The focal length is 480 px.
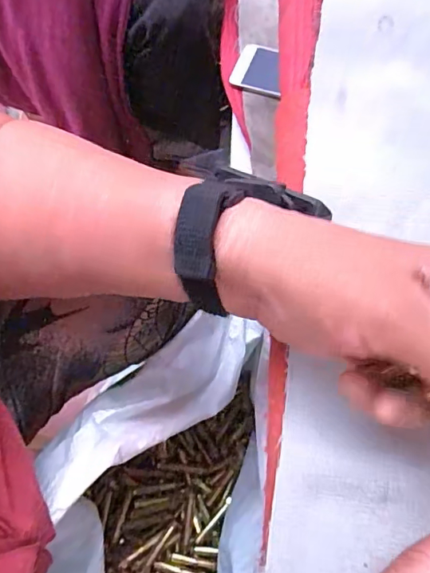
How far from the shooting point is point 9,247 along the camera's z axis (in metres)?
0.272

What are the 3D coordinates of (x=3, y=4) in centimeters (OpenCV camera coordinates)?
(-30.7, -41.7, 72.6)

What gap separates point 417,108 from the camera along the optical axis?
0.985ft

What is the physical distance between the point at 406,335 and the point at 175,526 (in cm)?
43.6

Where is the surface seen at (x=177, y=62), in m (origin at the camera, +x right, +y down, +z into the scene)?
(-0.053, -0.338, 0.717)

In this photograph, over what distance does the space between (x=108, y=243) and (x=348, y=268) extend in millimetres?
125

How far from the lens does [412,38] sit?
321mm

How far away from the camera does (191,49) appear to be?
68.7 cm

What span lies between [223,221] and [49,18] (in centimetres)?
68.0

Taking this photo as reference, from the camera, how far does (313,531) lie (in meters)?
0.232

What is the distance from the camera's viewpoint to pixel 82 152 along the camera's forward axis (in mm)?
275

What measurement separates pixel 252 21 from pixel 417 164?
45.1cm

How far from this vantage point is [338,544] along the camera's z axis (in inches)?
8.93

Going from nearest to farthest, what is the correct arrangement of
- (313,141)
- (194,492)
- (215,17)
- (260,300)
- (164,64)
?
(260,300), (313,141), (194,492), (215,17), (164,64)

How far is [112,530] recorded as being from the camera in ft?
1.776

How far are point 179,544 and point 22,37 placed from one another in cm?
74.0

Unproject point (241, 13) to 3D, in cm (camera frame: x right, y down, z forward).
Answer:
(3.8, -37.2, 63.6)

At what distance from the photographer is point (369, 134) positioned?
0.299m

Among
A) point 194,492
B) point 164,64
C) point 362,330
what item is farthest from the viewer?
point 164,64

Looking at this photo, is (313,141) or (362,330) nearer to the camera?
(362,330)

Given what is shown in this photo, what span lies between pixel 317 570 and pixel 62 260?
0.659ft

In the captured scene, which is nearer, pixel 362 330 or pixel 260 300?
pixel 362 330

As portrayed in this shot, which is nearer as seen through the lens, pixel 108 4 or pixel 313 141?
pixel 313 141
